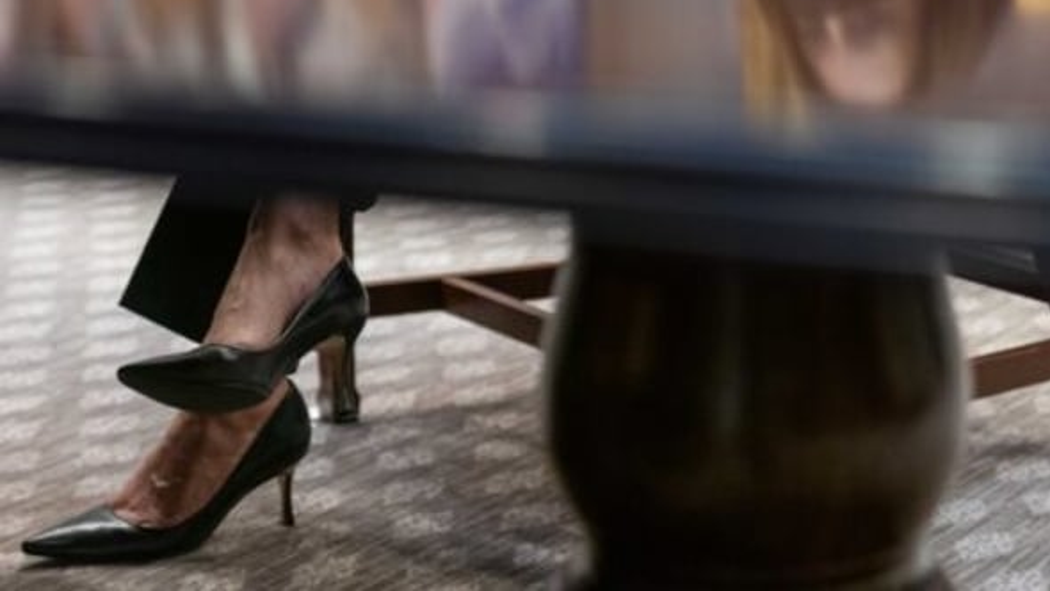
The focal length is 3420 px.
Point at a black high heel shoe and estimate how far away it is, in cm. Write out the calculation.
Location: (200, 526)
Edge pixels: (29, 554), (306, 444)
Size in the image = sqrt((306 - 29)^2 + (554 - 444)^2) = 298 px
Real size ≈ 23.0 cm
Depth = focal length * real size / size in the image = 3420 * 23.0 / 298 = 264.0 cm
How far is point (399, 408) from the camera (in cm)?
301.7
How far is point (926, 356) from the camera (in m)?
1.63
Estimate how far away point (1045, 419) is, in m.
2.98
